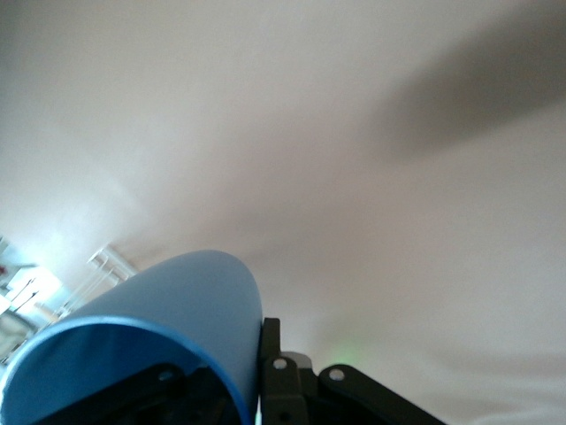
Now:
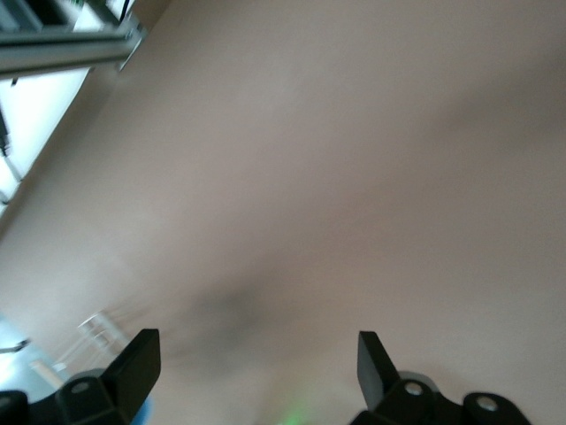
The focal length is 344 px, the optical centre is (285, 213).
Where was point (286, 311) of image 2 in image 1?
[353, 266]
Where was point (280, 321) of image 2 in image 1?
[343, 278]
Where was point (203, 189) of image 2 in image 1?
[233, 70]
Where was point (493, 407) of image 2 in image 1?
on the gripper
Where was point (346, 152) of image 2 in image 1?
out of view
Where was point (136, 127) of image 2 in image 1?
out of view
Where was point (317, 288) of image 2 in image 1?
[413, 238]
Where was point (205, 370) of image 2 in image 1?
hidden
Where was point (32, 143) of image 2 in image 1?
out of view
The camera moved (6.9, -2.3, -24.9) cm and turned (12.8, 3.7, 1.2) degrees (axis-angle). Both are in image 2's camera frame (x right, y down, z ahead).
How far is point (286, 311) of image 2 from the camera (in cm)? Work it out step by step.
Same point in image 1: (353, 266)
Lens distortion: small
Without the rotation = (353, 266) rotated by (-12.8, -3.7, -1.2) degrees = (336, 347)
Disparity in x = 336 − 286 = 50 px
Pixels from centre = 336 − 285 = 51 px
Depth = (focal length × move right − pixels from centre × move ahead) ÷ disparity = (344 × 6.9 − 51 × (-24.9)) ÷ 50 = (2373.6 − (-1269.9)) ÷ 50 = 3643.5 ÷ 50 = 72.9 cm
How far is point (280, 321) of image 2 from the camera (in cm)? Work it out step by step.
Same point in image 1: (343, 278)
Lens distortion: small
Without the rotation = (343, 278) rotated by (-12.8, -3.7, -1.2) degrees = (326, 360)
Disparity in x = 326 − 280 = 46 px
Pixels from centre = 326 − 285 = 41 px
Depth = (focal length × move right − pixels from centre × move ahead) ÷ disparity = (344 × 6.9 − 41 × (-24.9)) ÷ 46 = (2373.6 − (-1020.9)) ÷ 46 = 3394.5 ÷ 46 = 73.8 cm
